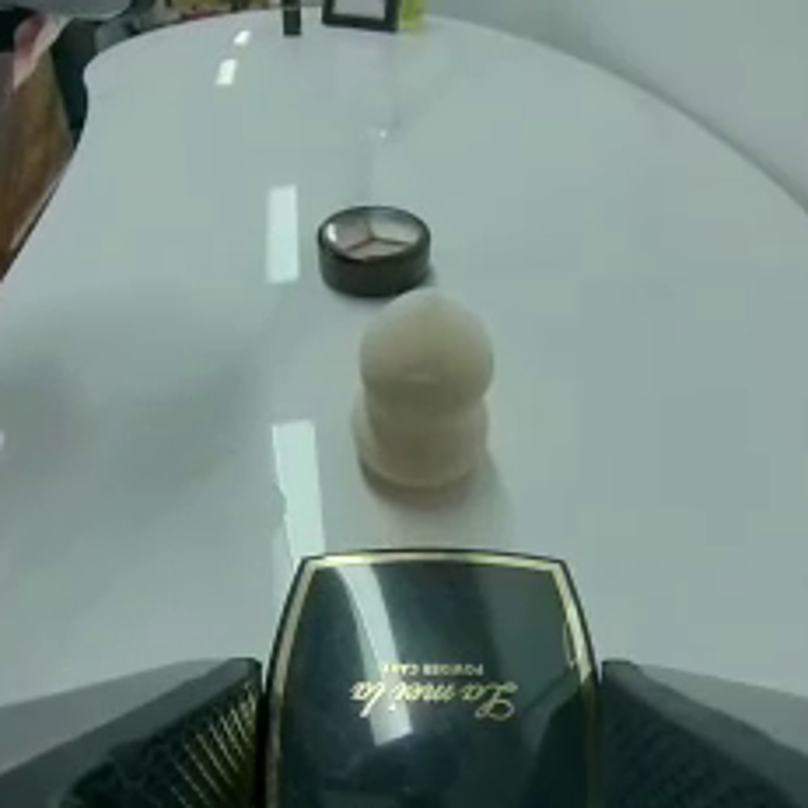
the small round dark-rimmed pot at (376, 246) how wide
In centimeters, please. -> 4.5 centimeters.
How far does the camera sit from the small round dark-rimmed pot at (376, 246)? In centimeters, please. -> 21.8 centimeters.
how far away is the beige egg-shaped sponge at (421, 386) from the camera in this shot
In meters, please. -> 0.131 meters.
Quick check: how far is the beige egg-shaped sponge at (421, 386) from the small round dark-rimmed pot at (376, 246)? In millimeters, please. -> 111 millimeters.
